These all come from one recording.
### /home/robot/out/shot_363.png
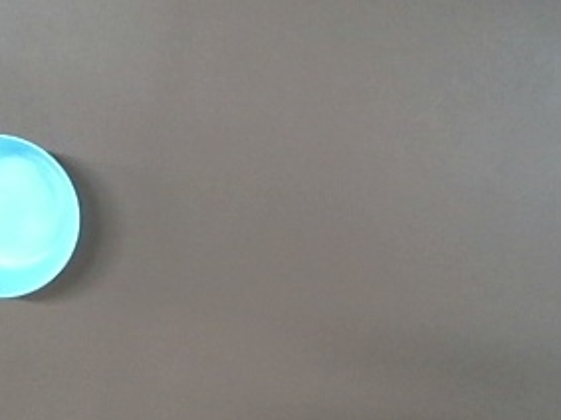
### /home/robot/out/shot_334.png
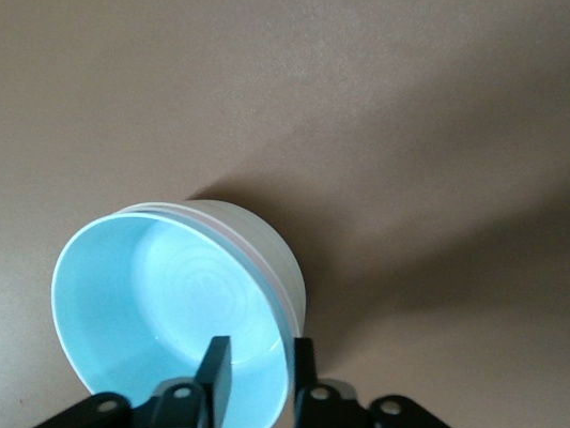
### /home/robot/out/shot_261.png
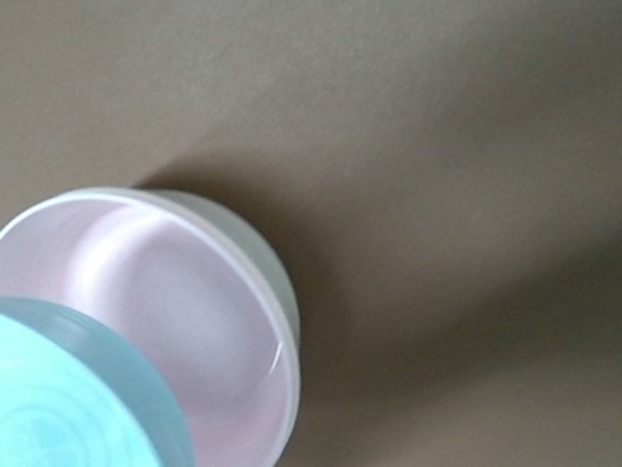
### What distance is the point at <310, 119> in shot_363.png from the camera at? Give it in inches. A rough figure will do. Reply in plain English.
The camera is separated from the point at <310, 119> in shot_363.png by 23 inches.

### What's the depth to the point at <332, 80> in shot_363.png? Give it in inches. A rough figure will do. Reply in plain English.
The point at <332, 80> in shot_363.png sits 23 inches from the camera.

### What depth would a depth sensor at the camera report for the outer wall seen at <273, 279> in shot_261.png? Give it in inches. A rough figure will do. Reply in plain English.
The outer wall seen at <273, 279> in shot_261.png lies at roughly 8 inches from the camera.

